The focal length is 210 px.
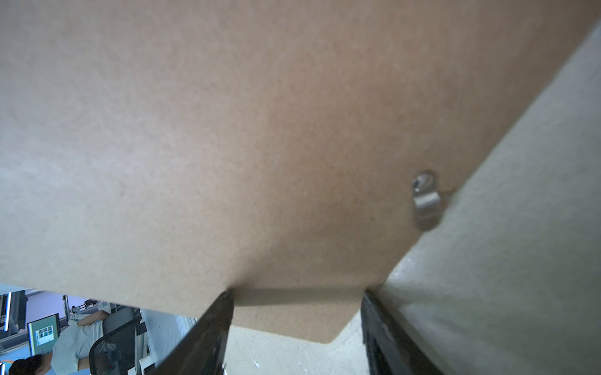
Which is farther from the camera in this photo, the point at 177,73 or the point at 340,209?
the point at 340,209

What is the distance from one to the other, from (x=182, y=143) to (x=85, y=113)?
0.025 m

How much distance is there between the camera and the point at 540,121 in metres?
0.055

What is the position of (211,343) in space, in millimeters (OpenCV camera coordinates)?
(-29, 50, 71)

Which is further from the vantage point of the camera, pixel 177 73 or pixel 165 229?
pixel 165 229

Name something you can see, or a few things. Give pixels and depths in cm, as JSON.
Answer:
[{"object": "brown backing board", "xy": [227, 130], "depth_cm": 6.0}, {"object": "metal clip", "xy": [426, 200], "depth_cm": 7.1}]

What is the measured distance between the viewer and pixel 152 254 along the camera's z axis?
8.6cm

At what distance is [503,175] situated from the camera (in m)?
0.062

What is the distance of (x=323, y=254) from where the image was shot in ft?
0.279

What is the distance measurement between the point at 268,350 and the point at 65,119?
18.1 cm

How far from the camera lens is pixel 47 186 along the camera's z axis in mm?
67

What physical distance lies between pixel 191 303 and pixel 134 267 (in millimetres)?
30

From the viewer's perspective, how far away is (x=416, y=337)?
8.4cm

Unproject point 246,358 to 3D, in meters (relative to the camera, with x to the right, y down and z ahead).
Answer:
(-0.047, 0.149, 0.194)

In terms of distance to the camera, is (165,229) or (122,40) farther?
(165,229)

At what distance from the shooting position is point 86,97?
55 millimetres

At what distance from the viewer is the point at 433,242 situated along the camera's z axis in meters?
0.077

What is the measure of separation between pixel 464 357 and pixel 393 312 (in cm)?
2.5
